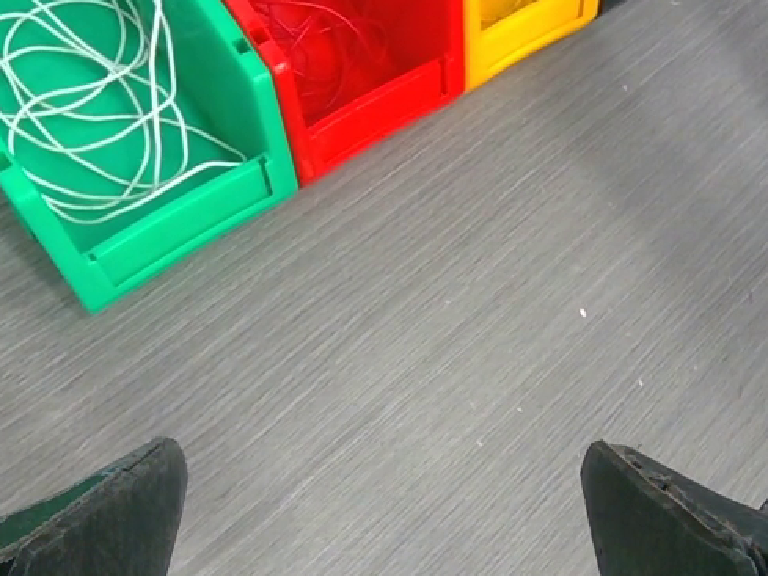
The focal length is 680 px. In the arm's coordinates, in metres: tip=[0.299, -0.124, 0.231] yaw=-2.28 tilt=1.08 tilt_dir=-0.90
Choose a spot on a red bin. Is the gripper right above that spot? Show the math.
Red bin: at (358, 49)
Going straight down, the gripper lands at: (253, 473)
Error right in the image ~ 0.049 m
Error up in the image ~ 0.249 m
Image right, in the arm's axes = (cos(yaw), sin(yaw)) = (cos(-2.28), sin(-2.28)) = (-0.651, -0.759)
Image up, in the arm's axes = (-sin(yaw), cos(yaw)) = (0.759, -0.651)
Move = error right * image right + error up * image up = 0.049 * (-0.651, -0.759) + 0.249 * (0.759, -0.651) = (0.157, -0.199) m
New position = tip + move = (0.299, -0.124) + (0.157, -0.199) = (0.456, -0.323) m
Length of the move = sqrt(0.157**2 + (-0.199)**2) = 0.253 m
Lined up (within 0.02 m)? 0.253 >= 0.02, so no
